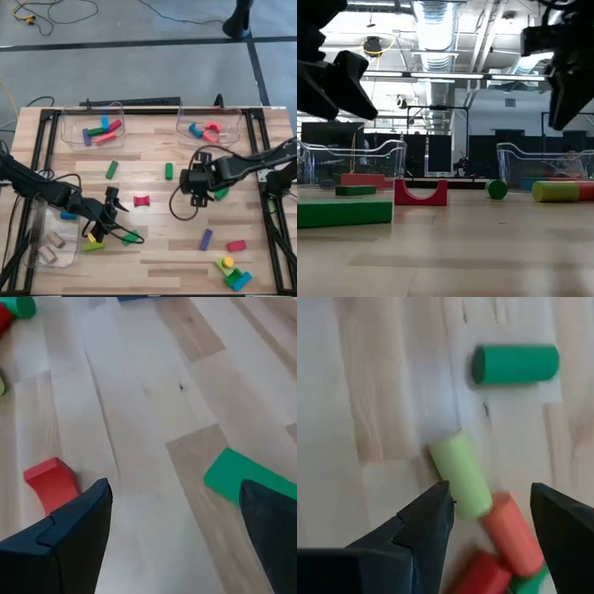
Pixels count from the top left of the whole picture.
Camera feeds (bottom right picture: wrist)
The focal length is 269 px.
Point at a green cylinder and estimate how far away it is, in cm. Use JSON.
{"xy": [516, 364], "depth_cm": 19.3}
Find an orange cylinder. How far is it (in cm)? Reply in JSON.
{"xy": [512, 533], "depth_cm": 19.8}
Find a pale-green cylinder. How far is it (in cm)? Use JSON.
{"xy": [460, 475], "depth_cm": 18.4}
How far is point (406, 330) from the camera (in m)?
0.20
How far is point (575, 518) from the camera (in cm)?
7.1
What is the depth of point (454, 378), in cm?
20.8
